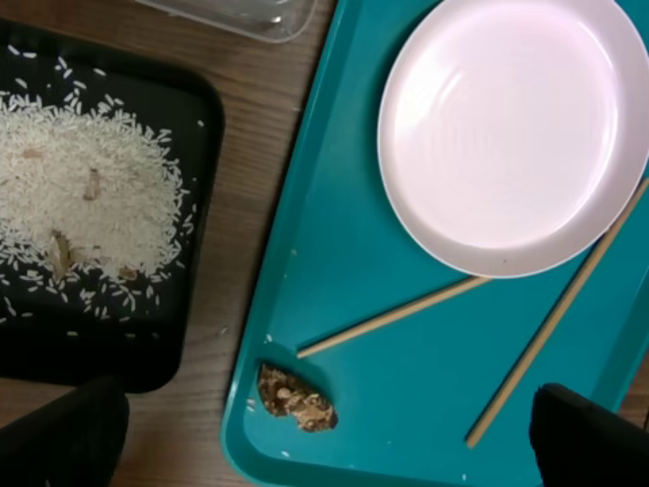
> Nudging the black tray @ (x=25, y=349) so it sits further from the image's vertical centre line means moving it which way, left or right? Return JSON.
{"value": "left"}
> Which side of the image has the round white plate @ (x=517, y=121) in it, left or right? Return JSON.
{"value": "right"}
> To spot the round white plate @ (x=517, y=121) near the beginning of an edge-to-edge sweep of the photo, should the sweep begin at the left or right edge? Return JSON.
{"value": "right"}
